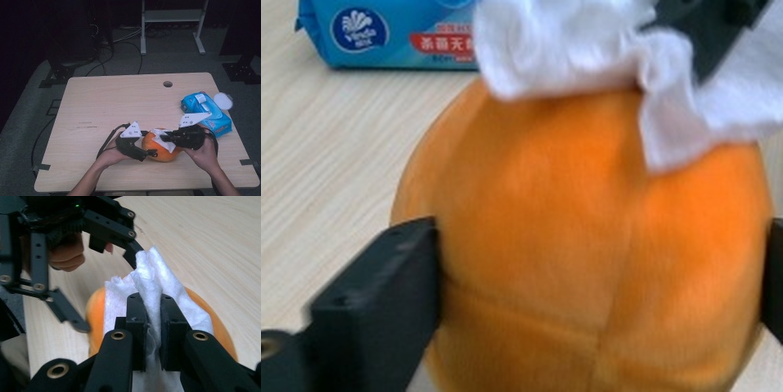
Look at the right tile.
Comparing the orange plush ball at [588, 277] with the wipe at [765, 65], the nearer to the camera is the orange plush ball.
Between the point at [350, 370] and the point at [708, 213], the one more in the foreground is the point at [350, 370].
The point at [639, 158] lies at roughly 0.09 m from the camera.
